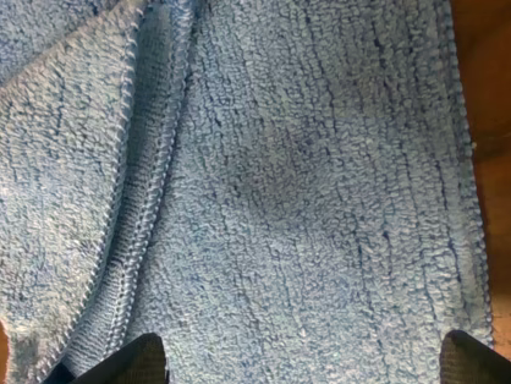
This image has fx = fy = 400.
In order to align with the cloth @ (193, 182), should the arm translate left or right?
I'd say left.
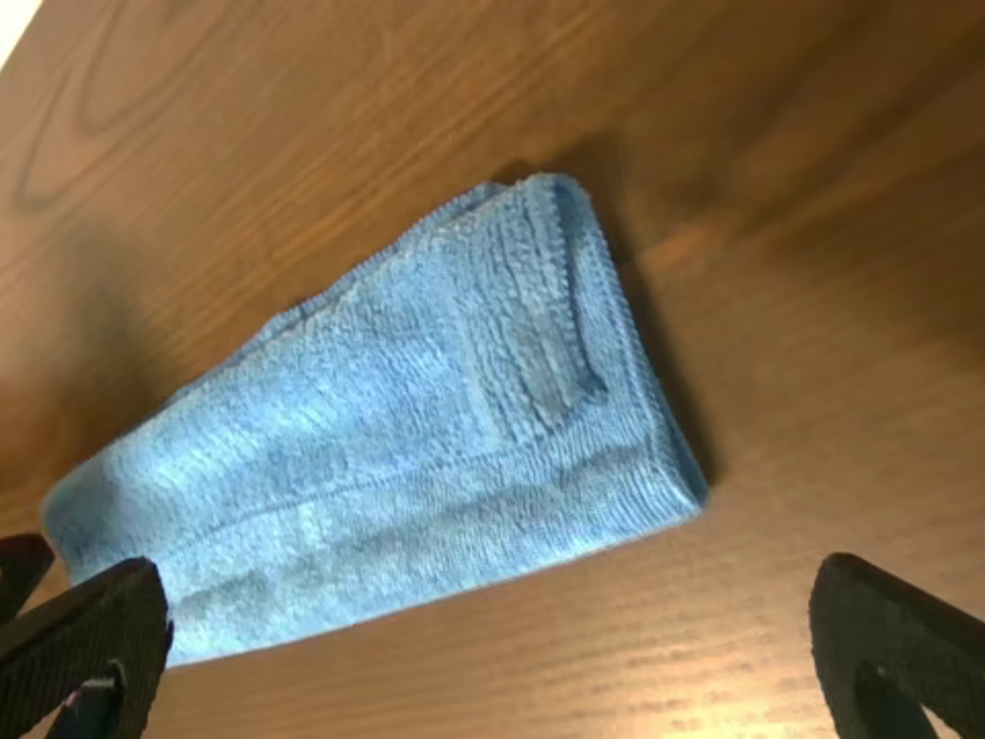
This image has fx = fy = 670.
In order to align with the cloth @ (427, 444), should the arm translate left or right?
I'd say left.
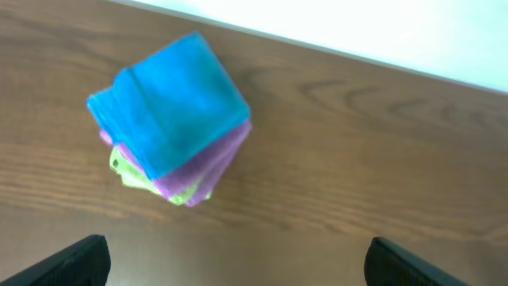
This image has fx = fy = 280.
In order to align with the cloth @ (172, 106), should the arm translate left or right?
I'd say left.
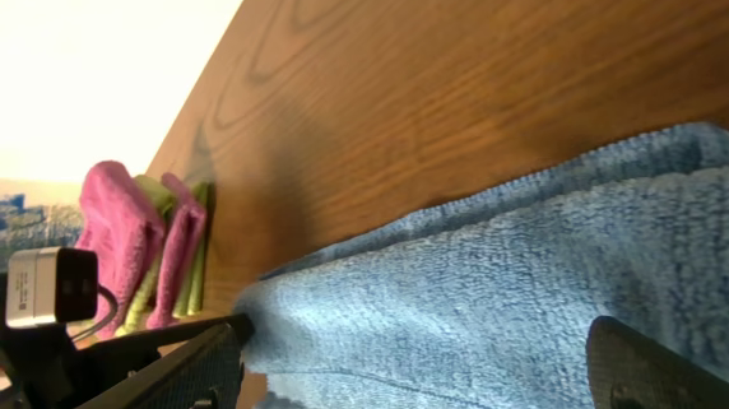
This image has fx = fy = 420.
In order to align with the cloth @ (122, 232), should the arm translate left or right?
I'd say left.
